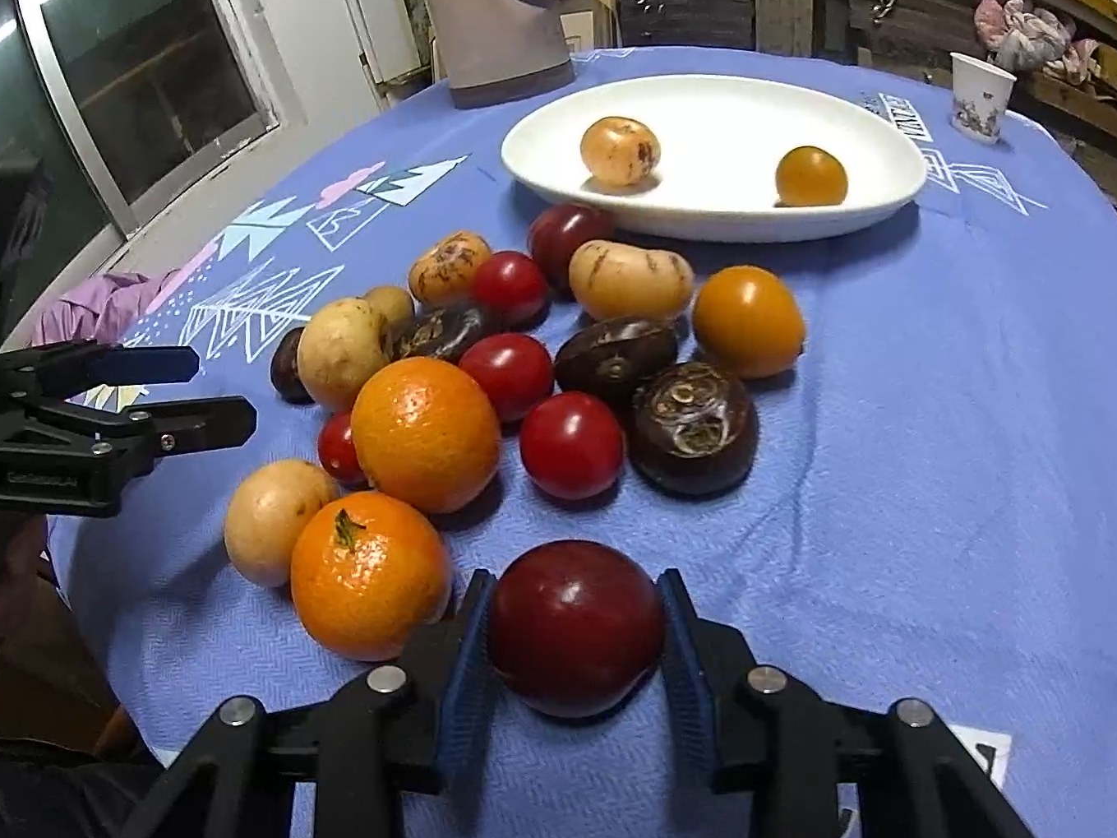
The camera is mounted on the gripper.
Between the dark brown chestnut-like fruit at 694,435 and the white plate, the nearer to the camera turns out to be the dark brown chestnut-like fruit.
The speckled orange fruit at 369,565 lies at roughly 4.4 in from the camera.
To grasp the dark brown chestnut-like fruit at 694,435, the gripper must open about 1.4 in.
